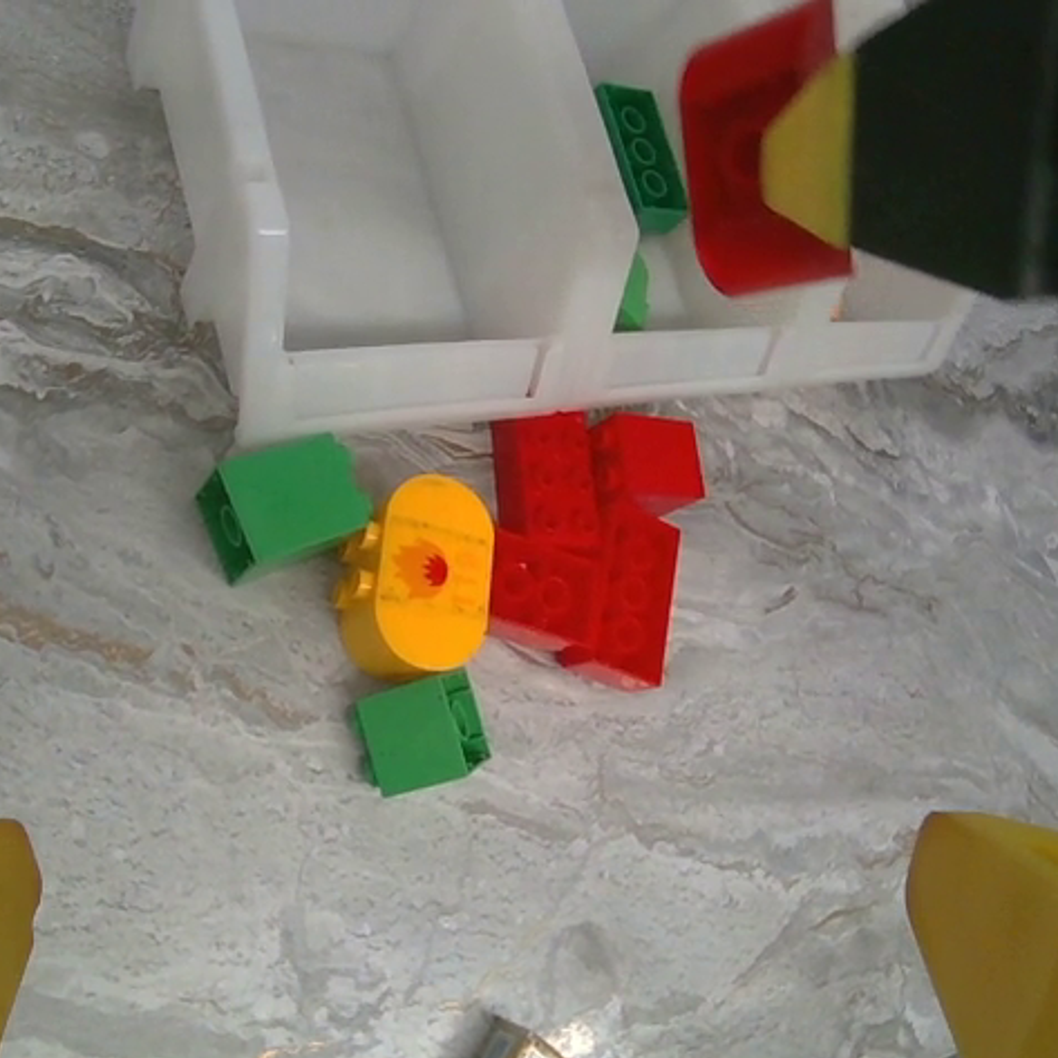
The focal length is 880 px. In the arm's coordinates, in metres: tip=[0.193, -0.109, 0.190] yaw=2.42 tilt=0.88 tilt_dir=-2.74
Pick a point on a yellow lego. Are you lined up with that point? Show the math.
Yellow lego: pixel (412, 593)
Where the gripper would land if lowered vertically: (167, 844)
Gap right in the picture ≈ 0.059 m
Gap up in the picture ≈ 0.073 m
Picture right, in the arm's axes = (cos(yaw), sin(yaw)) = (cos(2.42), sin(2.42)) = (-0.751, 0.661)
Picture up, in the arm's axes = (-sin(yaw), cos(yaw)) = (-0.661, -0.751)
Move = gap right × picture right + gap up × picture up = 0.059 × (-0.751, 0.661) + 0.073 × (-0.661, -0.751) = (-0.093, -0.016) m
New position = tip + move = (0.193, -0.109) + (-0.093, -0.016) = (0.100, -0.125) m
Distance to move = √((-0.093)² + (-0.016)²) = 0.094 m
Lined up (within 0.02 m)? 0.094 ≥ 0.02, so no
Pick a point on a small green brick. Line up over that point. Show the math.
Small green brick: pixel (423, 728)
Where the gripper would land if lowered vertically: (167, 844)
Gap right in the picture ≈ 0.067 m
Gap up in the picture ≈ 0.034 m
Picture right, in the arm's axes = (cos(yaw), sin(yaw)) = (cos(2.42), sin(2.42)) = (-0.751, 0.661)
Picture up, in the arm's axes = (-sin(yaw), cos(yaw)) = (-0.661, -0.751)
Move = gap right × picture right + gap up × picture up = 0.067 × (-0.751, 0.661) + 0.034 × (-0.661, -0.751) = (-0.073, 0.019) m
New position = tip + move = (0.193, -0.109) + (-0.073, 0.019) = (0.120, -0.090) m
Distance to move = √((-0.073)² + 0.019²) = 0.075 m
Lined up to begin with (within 0.02 m)? 0.075 ≥ 0.02, so no
